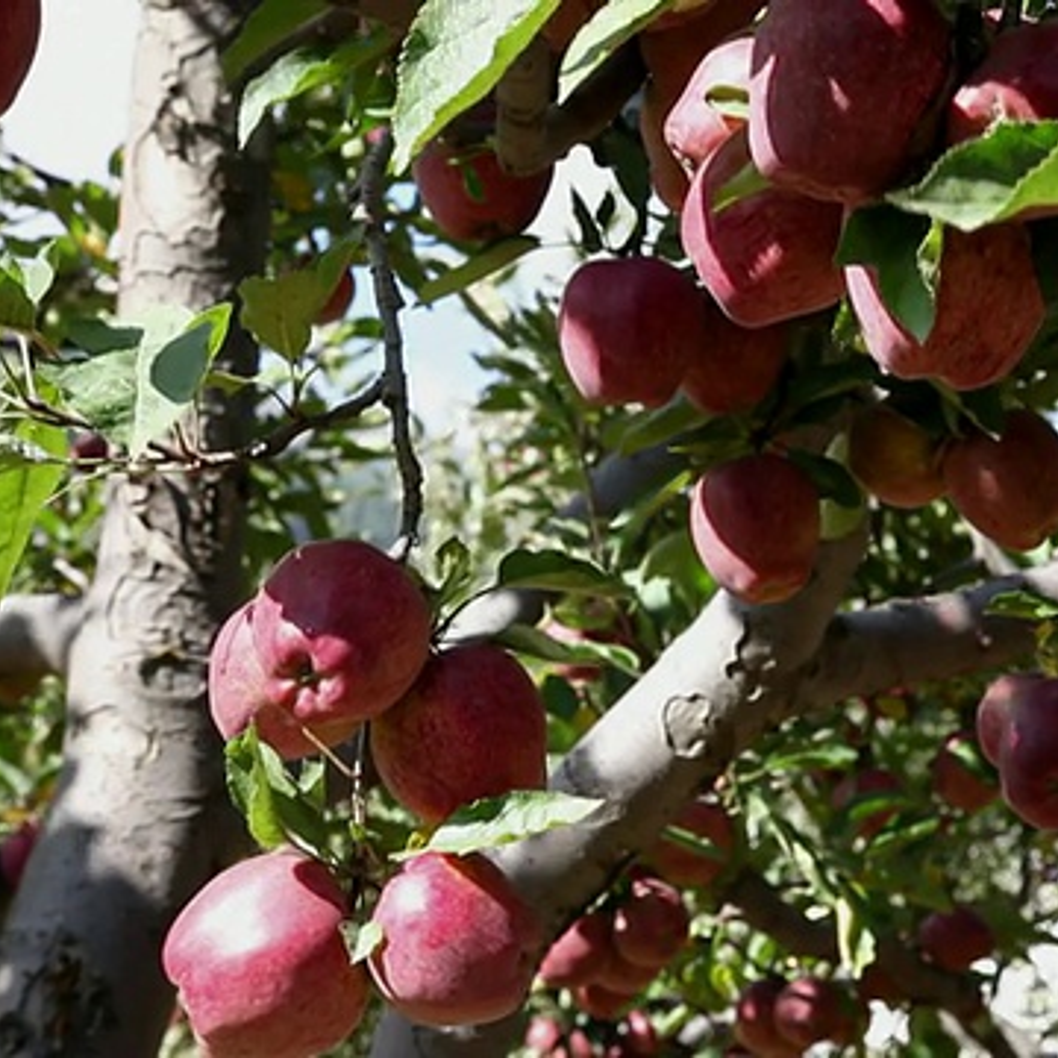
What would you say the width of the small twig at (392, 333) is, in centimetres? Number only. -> 0.8
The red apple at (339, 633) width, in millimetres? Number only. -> 70
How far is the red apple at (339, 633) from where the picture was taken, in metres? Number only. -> 0.996
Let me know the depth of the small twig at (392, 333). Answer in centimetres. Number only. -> 105.3
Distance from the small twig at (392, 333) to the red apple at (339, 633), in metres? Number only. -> 0.129
